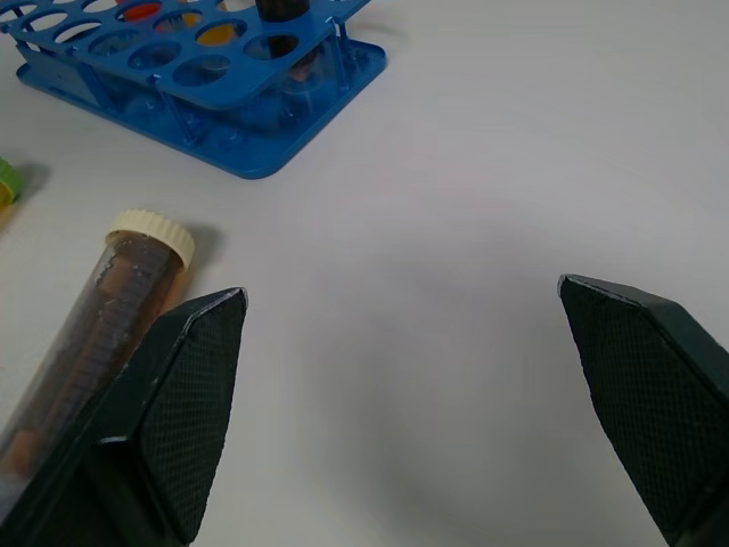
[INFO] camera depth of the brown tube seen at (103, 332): 16.7 cm
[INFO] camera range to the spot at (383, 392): 16.1 cm
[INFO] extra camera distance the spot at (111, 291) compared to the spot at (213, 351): 9.4 cm
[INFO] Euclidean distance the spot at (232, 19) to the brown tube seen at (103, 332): 19.7 cm
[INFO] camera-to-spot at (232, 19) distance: 26.3 cm
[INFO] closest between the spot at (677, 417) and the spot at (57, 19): the spot at (677, 417)
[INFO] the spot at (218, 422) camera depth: 8.0 cm
